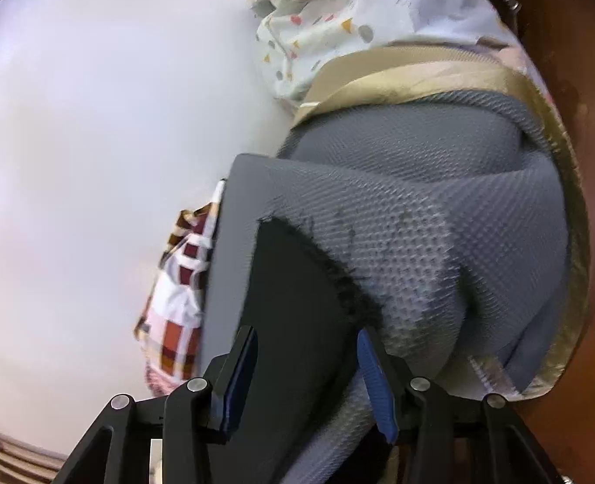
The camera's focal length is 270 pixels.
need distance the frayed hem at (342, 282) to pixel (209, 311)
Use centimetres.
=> approximately 49.1 cm
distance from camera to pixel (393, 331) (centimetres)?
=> approximately 13.0 cm
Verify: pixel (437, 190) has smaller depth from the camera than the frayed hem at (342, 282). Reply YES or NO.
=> YES
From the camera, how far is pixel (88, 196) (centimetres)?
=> approximately 58.4 cm
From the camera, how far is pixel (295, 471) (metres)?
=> approximately 0.170 m
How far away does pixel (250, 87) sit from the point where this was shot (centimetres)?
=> approximately 66.6 cm
